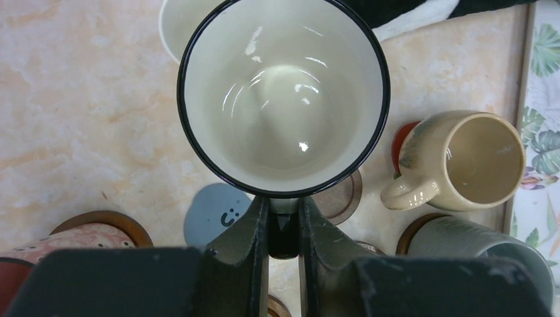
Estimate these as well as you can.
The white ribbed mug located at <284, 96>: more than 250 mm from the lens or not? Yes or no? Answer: no
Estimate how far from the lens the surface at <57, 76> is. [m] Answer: 0.296 m
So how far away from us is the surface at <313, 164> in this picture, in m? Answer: 0.140 m
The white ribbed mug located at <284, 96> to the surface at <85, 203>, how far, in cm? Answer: 26.6 cm
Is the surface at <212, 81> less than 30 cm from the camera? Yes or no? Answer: yes
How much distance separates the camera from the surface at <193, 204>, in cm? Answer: 30.8 cm
